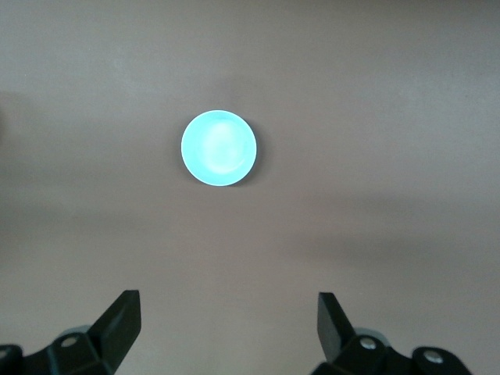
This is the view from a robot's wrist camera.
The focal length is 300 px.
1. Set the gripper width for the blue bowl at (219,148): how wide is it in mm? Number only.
123
